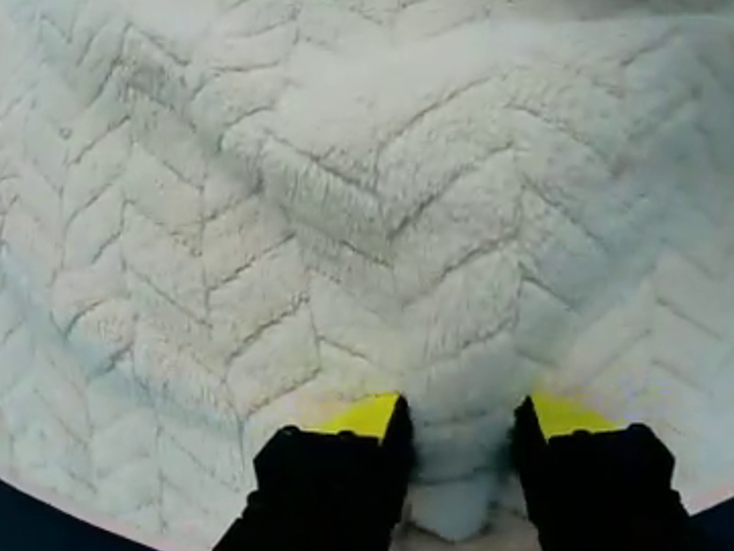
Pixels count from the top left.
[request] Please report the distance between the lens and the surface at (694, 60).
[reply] Roughly 0.088 meters.
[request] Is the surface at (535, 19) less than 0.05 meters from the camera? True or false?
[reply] False.
